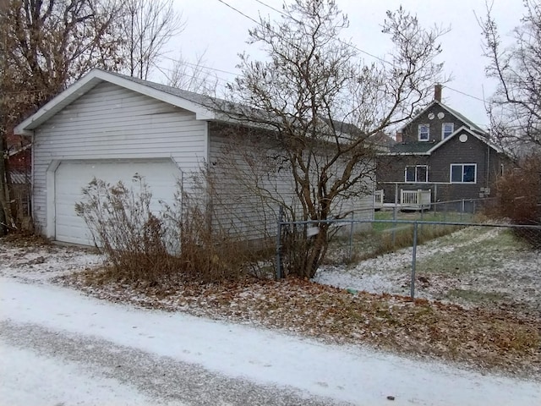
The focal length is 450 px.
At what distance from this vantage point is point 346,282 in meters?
8.38

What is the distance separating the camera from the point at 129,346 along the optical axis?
4734mm

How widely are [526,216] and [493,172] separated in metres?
14.5

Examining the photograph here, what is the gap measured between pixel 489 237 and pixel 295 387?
468 inches

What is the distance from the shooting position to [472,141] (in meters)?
27.8

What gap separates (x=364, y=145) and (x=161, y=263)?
4.00 metres

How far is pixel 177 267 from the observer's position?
744 cm

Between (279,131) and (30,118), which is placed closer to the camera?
(279,131)

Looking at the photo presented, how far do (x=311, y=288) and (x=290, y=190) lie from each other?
3.69 metres

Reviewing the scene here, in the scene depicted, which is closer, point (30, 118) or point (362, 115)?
point (362, 115)

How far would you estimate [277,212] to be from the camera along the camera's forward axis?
849 cm

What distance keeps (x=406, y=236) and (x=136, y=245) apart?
26.5 ft

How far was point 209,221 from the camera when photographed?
25.1 feet

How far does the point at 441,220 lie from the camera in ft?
55.6

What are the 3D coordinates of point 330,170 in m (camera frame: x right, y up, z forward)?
(1.13, 0.61, 8.47)

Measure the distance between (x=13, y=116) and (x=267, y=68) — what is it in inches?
347

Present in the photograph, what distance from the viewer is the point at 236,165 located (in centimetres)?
852

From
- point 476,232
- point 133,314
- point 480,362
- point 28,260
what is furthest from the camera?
point 476,232

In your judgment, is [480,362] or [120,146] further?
[120,146]

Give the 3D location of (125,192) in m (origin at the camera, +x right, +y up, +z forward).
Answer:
(-2.64, 0.19, 8.20)

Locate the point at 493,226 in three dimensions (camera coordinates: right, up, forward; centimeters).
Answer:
(310, -32, 629)

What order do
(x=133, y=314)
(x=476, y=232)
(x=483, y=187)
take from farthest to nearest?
1. (x=483, y=187)
2. (x=476, y=232)
3. (x=133, y=314)

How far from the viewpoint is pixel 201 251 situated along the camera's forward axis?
7328 mm
